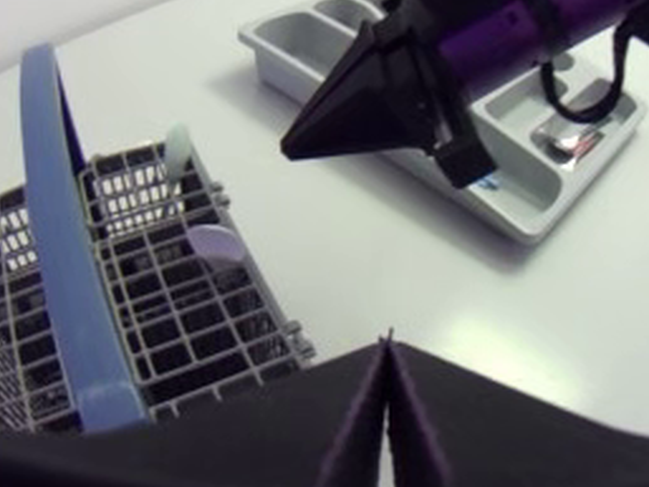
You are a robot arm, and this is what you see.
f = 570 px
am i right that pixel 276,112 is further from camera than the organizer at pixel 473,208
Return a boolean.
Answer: True
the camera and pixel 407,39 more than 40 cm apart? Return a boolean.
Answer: False
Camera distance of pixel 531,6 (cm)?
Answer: 22.6
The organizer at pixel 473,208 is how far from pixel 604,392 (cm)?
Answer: 18.4
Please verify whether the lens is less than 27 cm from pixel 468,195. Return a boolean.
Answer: False
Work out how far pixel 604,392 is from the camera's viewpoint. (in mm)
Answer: 358
